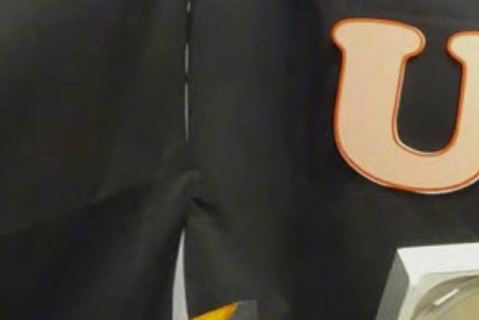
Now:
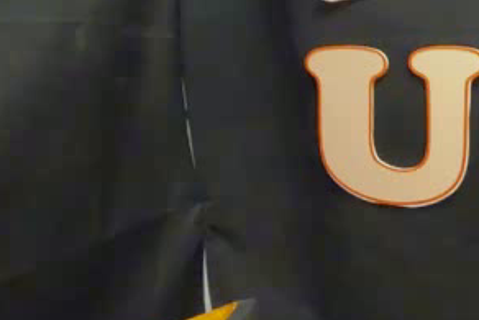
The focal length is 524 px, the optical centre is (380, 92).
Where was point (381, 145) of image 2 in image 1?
[404, 126]
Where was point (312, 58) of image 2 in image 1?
[341, 28]
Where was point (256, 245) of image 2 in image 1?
[241, 224]
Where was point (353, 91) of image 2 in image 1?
[383, 67]
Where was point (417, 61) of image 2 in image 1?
[457, 44]
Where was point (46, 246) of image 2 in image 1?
[32, 202]
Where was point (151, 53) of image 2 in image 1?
[165, 1]
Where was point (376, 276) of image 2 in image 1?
[374, 264]
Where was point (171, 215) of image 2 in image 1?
[158, 182]
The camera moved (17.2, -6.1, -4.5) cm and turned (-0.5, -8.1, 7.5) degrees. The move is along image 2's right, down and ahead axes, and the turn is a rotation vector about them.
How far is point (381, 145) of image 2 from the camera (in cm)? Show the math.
In image 1: (404, 126)
Lens distortion: too large to triangulate
Depth by eye ≈ 93.7 cm
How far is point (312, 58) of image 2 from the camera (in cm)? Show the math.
In image 1: (341, 28)
Lens distortion: too large to triangulate
Depth by eye ≈ 99.6 cm
